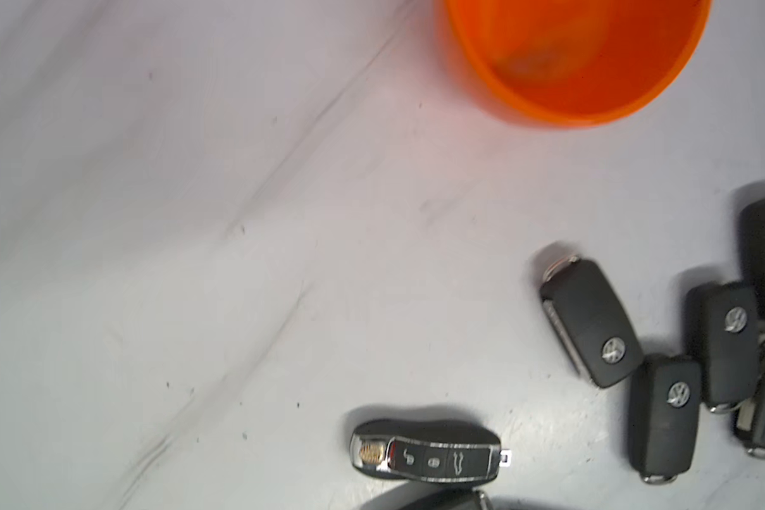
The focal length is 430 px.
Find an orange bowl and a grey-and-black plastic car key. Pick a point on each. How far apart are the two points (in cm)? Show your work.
Orange bowl: pixel (572, 1), depth ≈ 19.9 cm
Grey-and-black plastic car key: pixel (581, 304), depth ≈ 21.7 cm
Difference across the image ≈ 13.4 cm
Depth difference = 21.7 − 19.9 = 1.8 cm
Distance = √(difference across the image² + depth difference²) = √(13.4² + 1.8²) = 13.5 cm
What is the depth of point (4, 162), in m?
0.20
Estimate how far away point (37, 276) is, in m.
0.20
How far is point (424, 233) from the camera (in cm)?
22.0
